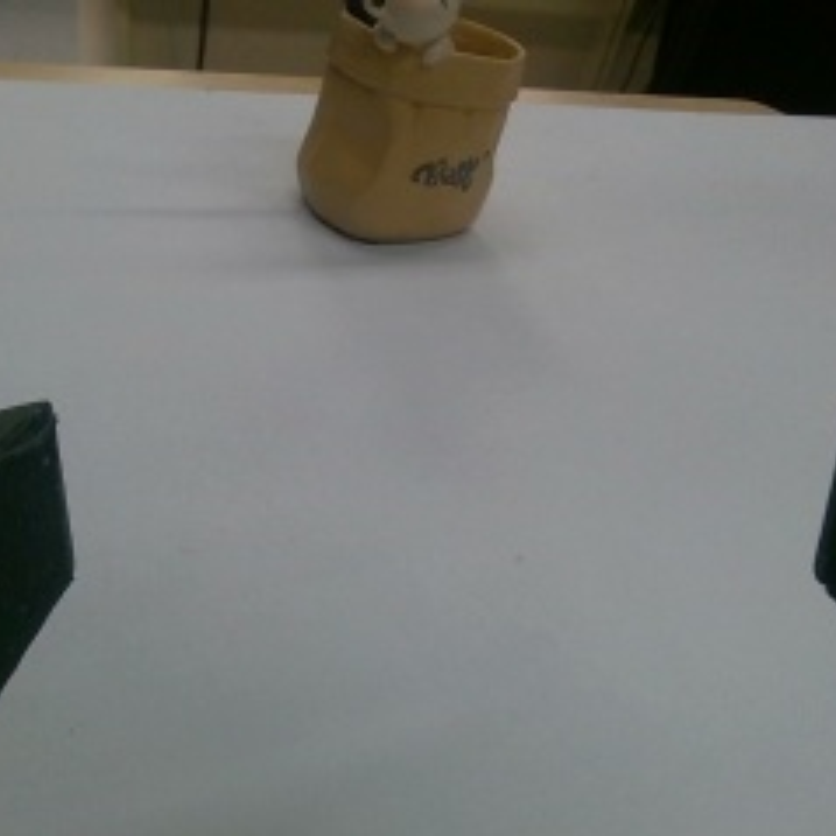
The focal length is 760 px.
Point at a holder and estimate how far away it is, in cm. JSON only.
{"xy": [411, 131], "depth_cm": 28.7}
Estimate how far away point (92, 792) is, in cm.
13.4
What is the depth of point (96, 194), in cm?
30.8
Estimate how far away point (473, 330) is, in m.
0.280
